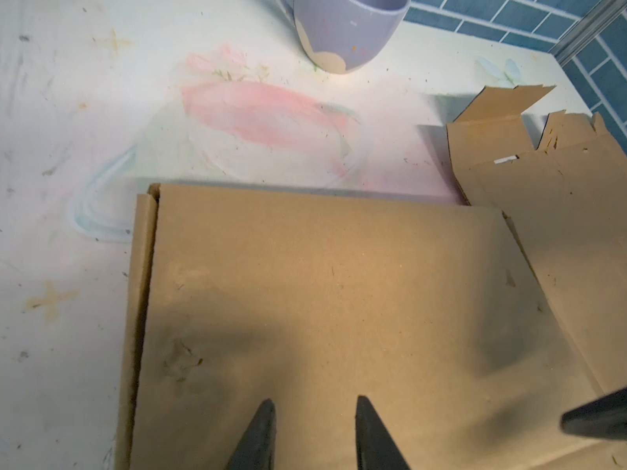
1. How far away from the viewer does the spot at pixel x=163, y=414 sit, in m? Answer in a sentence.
The distance between the lens and the spot at pixel x=163, y=414 is 0.105 metres.
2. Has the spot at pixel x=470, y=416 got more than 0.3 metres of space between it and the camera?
no
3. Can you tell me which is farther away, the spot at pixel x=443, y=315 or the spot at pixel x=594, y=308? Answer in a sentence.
Ranking the spot at pixel x=443, y=315 and the spot at pixel x=594, y=308 by depth, the farther comes out as the spot at pixel x=594, y=308.
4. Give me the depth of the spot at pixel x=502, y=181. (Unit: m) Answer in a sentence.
The image puts the spot at pixel x=502, y=181 at a depth of 0.349 metres.
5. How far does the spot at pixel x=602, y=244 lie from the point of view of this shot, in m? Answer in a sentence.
The image puts the spot at pixel x=602, y=244 at a depth of 0.364 metres.
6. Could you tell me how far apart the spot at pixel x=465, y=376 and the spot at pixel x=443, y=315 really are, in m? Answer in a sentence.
The spot at pixel x=443, y=315 lies at a distance from the spot at pixel x=465, y=376 of about 0.035 metres.
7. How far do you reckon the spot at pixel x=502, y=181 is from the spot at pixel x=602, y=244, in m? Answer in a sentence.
The distance of the spot at pixel x=502, y=181 from the spot at pixel x=602, y=244 is about 0.171 metres.
